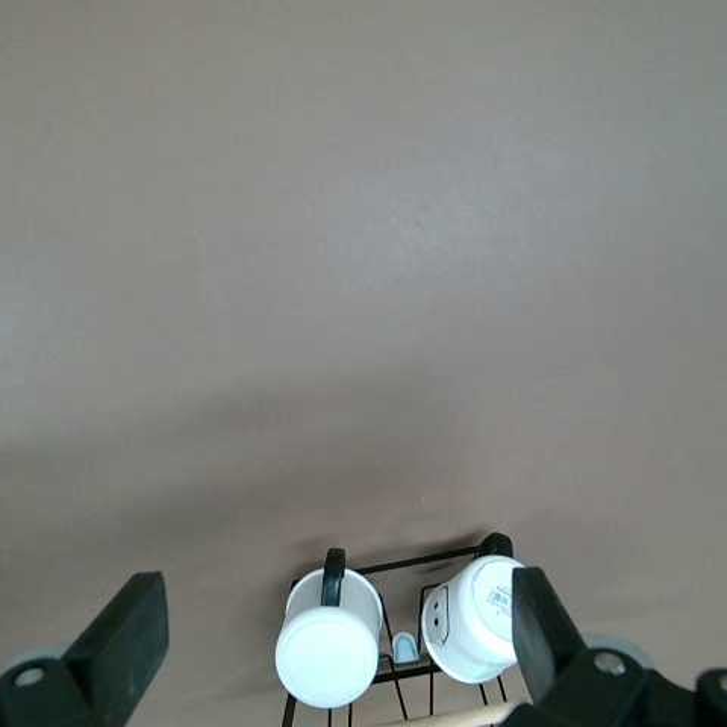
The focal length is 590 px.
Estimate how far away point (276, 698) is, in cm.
65.4
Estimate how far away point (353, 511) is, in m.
0.627
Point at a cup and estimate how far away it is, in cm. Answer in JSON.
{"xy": [326, 652], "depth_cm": 47.2}
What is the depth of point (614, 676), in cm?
10.0
